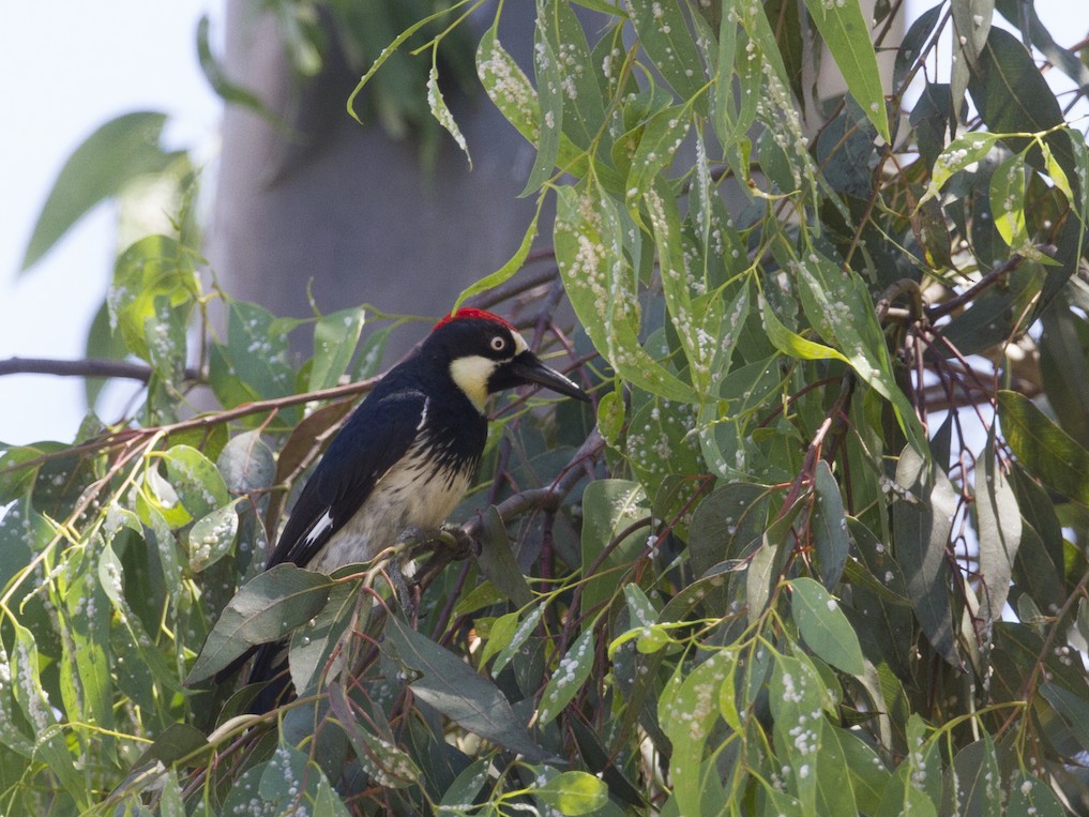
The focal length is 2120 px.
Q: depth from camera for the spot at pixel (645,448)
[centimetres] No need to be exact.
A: Approximately 83 cm.
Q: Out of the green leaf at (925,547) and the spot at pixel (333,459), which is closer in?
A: The green leaf at (925,547).
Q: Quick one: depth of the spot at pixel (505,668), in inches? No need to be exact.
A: Approximately 34 in.
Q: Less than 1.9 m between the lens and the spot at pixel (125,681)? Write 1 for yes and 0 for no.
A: 1
